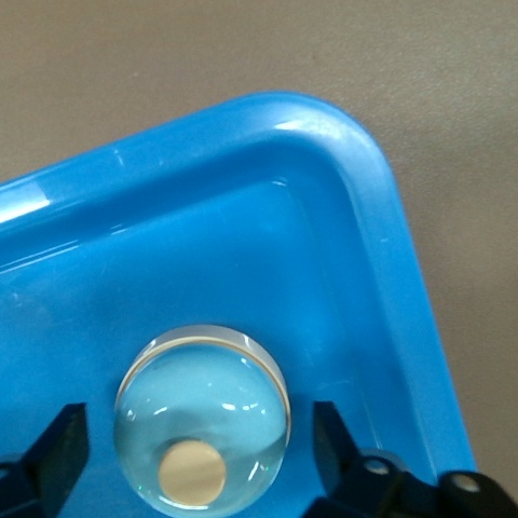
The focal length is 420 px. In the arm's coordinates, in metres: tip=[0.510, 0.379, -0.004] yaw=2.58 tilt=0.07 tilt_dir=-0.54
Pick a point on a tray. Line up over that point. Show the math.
Tray: pixel (249, 216)
Where the gripper would land: (199, 412)
Error right in the picture ≈ 0.020 m
Error up in the picture ≈ 0.077 m
Picture right, in the arm's axes = (cos(yaw), sin(yaw)) = (cos(2.58), sin(2.58)) = (-0.846, 0.533)
Picture up, in the arm's axes = (-sin(yaw), cos(yaw)) = (-0.533, -0.846)
Move = error right · picture right + error up · picture up = 0.020 · (-0.846, 0.533) + 0.077 · (-0.533, -0.846) = (-0.058, -0.054) m
New position = tip + move = (0.510, 0.379) + (-0.058, -0.054) = (0.452, 0.325) m
Distance to move = √((-0.058)² + (-0.054)²) = 0.079 m
Lined up before moving (within 0.02 m)? 0.079 ≥ 0.02, so no
